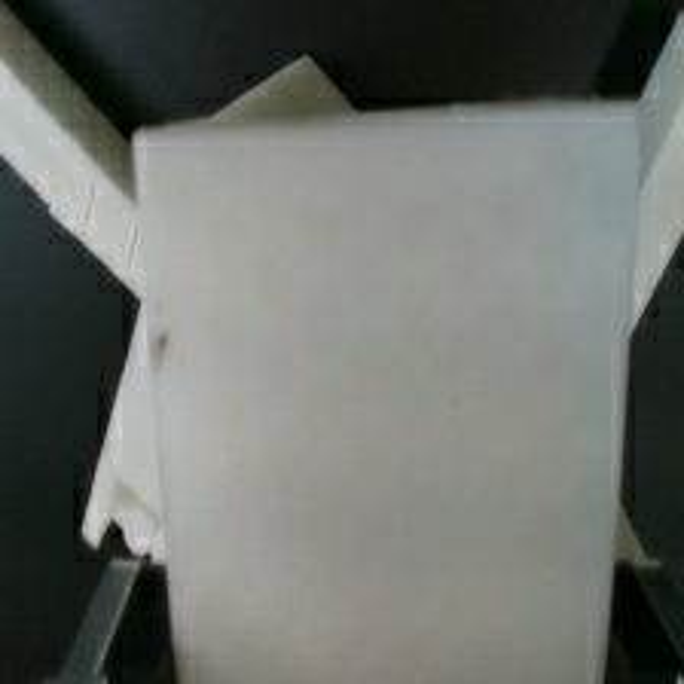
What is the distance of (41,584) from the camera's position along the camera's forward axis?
277 millimetres

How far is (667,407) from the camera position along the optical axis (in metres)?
0.229

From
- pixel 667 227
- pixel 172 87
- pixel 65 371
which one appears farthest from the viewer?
pixel 65 371

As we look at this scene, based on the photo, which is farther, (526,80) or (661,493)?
(661,493)

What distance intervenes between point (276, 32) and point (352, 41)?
33 mm

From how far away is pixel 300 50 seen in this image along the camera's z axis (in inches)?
8.25

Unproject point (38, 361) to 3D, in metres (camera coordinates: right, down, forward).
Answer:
(-0.158, 0.007, 0.248)

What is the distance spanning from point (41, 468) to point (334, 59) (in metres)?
0.199

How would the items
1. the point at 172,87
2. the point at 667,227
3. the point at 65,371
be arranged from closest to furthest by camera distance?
the point at 667,227, the point at 172,87, the point at 65,371

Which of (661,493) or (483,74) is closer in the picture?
(483,74)

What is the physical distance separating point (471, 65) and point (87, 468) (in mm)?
225

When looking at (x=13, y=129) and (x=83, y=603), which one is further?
(x=83, y=603)

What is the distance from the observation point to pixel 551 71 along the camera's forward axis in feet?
0.669

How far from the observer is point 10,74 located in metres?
0.194

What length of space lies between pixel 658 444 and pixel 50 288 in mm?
300

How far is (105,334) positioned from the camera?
0.242 m

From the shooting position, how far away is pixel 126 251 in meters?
0.204

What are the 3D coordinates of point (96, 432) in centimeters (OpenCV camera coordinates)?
(-13.1, 2.8, 25.4)

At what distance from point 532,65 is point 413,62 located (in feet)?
0.163

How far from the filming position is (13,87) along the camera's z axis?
194 millimetres

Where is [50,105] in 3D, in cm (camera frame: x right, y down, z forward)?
(-12.2, -5.4, 19.9)

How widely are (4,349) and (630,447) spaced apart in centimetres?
31.4

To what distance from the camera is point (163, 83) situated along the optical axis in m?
0.217
